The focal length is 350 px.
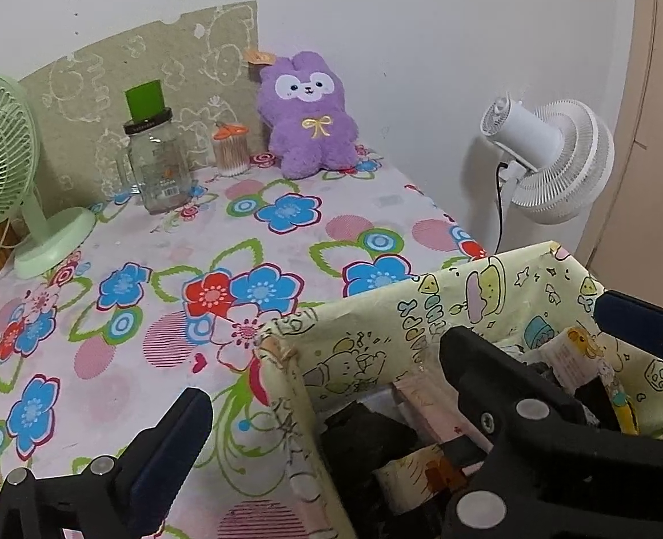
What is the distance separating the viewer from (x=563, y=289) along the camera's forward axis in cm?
19.2

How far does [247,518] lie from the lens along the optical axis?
0.563ft

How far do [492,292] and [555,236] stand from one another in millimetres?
1112

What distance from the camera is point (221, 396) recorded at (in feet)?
0.80

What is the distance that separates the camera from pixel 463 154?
75.6cm

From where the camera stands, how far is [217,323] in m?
0.30

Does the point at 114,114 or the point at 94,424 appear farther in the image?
the point at 114,114

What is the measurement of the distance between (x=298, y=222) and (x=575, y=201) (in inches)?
20.09

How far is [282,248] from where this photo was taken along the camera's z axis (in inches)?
14.80

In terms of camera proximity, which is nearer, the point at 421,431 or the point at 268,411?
the point at 421,431

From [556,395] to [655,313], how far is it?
0.267 feet

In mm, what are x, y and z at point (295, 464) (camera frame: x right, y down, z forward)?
(-14, 68, 110)

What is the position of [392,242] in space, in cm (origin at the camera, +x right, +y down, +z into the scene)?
(6.5, -2.9, 37.2)

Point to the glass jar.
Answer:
[162,167]

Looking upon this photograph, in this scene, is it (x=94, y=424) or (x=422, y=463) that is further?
(x=94, y=424)

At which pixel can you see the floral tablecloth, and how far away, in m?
(259, 247), 0.381 m

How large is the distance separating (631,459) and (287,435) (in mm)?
110

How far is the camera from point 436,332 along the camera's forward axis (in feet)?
0.66

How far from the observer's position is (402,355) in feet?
0.65
